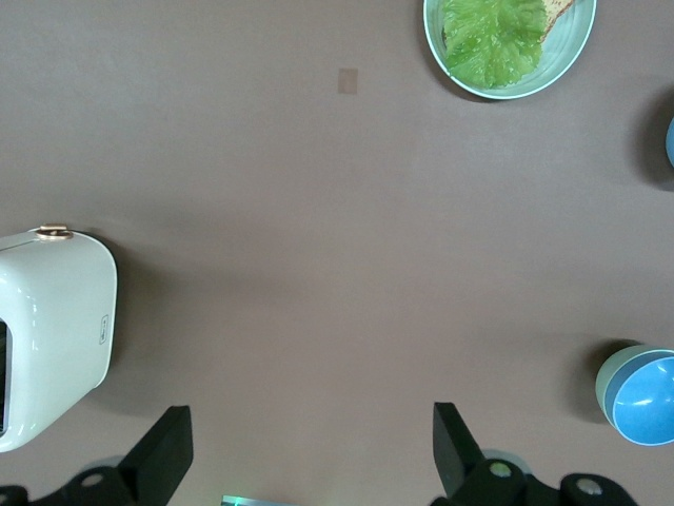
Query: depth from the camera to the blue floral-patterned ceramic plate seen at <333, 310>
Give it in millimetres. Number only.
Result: can't see any blue floral-patterned ceramic plate
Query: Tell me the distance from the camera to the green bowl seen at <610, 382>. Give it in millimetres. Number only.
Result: 544
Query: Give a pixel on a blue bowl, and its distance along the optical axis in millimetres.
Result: <646, 400>, 571 mm
